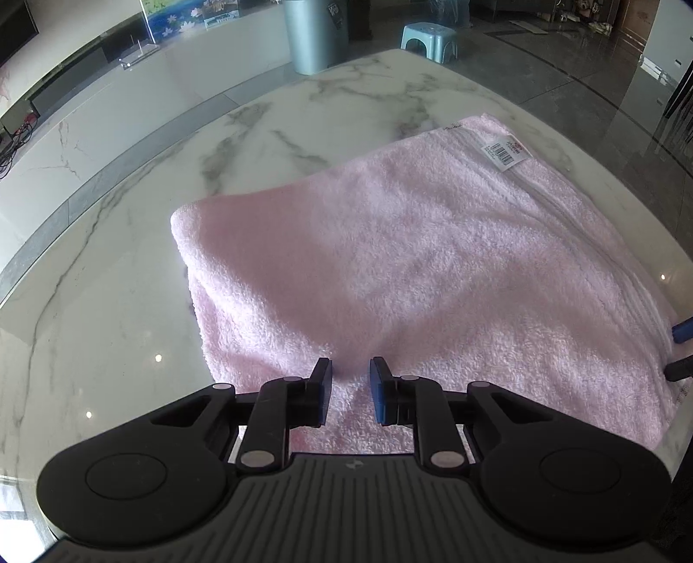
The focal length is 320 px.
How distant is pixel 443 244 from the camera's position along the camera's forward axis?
0.632ft

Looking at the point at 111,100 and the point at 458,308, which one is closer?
the point at 458,308

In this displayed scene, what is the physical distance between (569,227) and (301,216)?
201 mm

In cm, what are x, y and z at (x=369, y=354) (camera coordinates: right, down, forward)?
(1.0, 2.6, 16.5)

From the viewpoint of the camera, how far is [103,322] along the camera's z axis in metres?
0.191

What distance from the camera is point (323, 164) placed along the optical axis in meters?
0.242

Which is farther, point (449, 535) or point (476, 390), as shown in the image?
point (476, 390)

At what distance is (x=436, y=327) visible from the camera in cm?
17.2

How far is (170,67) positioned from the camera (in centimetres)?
72.2

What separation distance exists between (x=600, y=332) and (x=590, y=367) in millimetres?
28

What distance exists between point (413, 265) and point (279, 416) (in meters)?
0.131

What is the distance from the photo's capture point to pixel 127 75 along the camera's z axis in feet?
2.117

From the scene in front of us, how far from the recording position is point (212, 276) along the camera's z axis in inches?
6.99

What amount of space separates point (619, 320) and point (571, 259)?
0.192 feet

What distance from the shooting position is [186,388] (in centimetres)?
17.1

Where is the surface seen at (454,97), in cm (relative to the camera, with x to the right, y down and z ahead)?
(11.4, -22.6, 29.0)

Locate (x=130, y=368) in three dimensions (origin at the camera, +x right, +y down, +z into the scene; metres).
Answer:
(-0.146, 0.043, 0.176)

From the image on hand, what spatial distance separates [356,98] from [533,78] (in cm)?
124.2

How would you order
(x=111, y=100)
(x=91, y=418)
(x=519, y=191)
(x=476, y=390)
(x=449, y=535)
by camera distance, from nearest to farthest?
(x=449, y=535) < (x=476, y=390) < (x=91, y=418) < (x=519, y=191) < (x=111, y=100)

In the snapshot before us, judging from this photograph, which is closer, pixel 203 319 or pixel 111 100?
pixel 203 319

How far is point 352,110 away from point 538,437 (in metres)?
0.309

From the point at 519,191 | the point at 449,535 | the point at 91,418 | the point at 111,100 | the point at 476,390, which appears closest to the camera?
the point at 449,535

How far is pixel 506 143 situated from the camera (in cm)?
23.9
